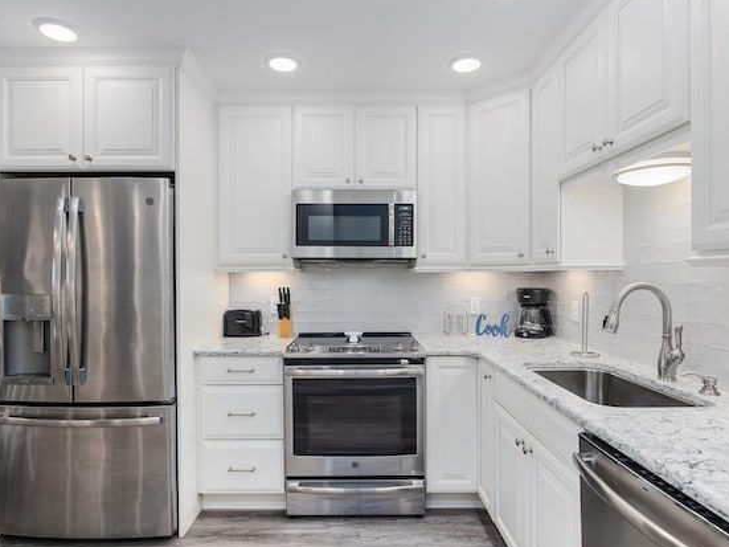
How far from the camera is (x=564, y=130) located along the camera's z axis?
2.14m

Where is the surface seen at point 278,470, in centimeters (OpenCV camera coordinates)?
(-49, 112, 242)

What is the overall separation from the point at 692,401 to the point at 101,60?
300 cm

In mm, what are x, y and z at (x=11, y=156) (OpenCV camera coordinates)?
(-1841, -607, 2205)

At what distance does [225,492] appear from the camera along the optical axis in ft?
7.96

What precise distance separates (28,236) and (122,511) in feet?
4.76

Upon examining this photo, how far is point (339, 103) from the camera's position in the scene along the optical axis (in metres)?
2.76

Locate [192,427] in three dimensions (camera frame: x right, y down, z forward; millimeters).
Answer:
(-954, 850, 2360)

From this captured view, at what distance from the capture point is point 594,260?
2.21m

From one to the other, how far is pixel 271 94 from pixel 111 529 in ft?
8.49

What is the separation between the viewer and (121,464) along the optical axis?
83.6 inches

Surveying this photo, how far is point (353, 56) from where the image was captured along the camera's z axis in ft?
7.60

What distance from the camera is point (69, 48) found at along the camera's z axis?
2.17m

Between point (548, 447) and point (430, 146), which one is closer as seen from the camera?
point (548, 447)

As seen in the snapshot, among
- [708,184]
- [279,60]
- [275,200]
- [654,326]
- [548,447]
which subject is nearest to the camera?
[708,184]

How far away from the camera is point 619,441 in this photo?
112 cm

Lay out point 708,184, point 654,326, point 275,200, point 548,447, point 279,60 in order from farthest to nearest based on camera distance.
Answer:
point 275,200 → point 279,60 → point 654,326 → point 548,447 → point 708,184

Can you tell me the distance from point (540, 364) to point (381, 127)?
1.71m

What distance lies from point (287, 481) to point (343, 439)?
15.6 inches

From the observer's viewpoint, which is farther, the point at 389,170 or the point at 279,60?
the point at 389,170

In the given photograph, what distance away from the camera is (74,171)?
7.43 ft

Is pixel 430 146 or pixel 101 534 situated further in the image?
pixel 430 146

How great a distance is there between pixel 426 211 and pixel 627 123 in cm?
132
